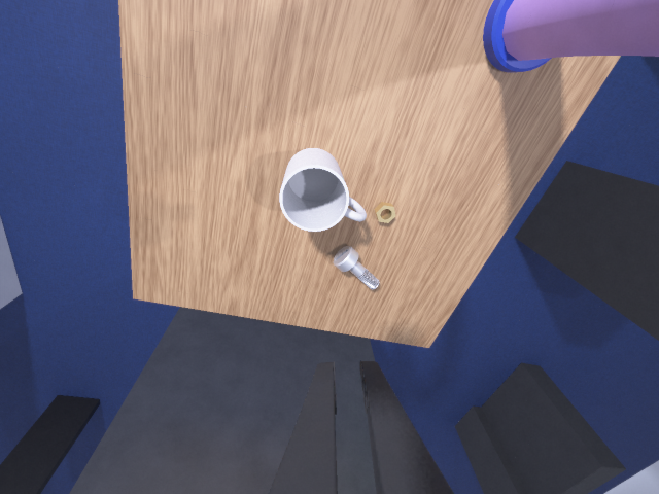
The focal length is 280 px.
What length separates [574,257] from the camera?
47.12 inches

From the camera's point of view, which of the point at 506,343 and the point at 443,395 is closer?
the point at 506,343

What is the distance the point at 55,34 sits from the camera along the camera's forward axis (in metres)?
0.986

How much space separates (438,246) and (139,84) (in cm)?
44.5

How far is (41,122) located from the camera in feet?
3.663

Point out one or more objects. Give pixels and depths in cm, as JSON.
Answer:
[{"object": "mug", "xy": [316, 191], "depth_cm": 38.3}, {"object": "bolt", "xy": [350, 262], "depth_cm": 40.4}, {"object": "nut", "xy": [386, 217], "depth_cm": 40.4}]

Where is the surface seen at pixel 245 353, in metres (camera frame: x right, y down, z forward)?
(-0.213, 0.270, 0.709)

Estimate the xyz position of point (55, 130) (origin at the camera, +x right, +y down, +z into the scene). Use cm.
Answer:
(-111.1, -47.3, 113.2)

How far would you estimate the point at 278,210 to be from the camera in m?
0.397

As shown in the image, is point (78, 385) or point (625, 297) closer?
point (625, 297)

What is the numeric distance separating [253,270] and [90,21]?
1.214 meters

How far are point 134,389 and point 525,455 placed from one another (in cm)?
243.9

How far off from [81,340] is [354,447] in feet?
6.245

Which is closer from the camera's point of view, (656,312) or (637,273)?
(656,312)

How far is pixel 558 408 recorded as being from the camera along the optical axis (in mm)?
1772

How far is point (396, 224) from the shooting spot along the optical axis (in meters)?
0.420

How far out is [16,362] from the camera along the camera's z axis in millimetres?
1746

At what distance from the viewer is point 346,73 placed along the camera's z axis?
12.61 inches
